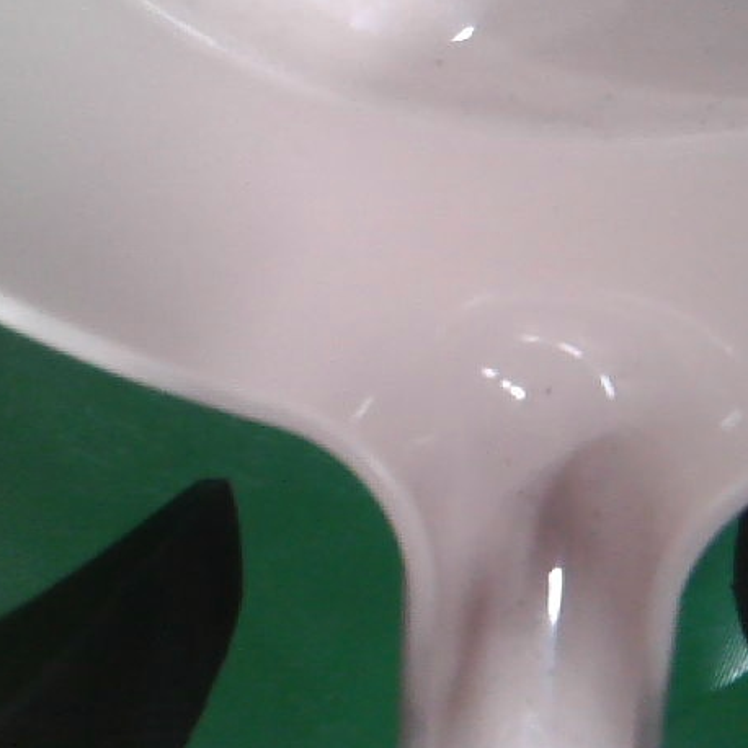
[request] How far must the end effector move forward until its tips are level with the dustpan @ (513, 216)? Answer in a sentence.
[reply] The forward distance from the fingertips along the tool axis to the dustpan @ (513, 216) is 2.0 centimeters.
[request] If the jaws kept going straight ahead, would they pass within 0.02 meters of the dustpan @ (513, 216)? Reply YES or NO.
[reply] NO.
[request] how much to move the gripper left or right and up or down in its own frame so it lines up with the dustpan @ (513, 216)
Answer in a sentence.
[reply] In gripper coordinates, pointing the fingers straight at the dustpan @ (513, 216) calls for a shift of 0.4 centimeters right and 4.3 centimeters up.
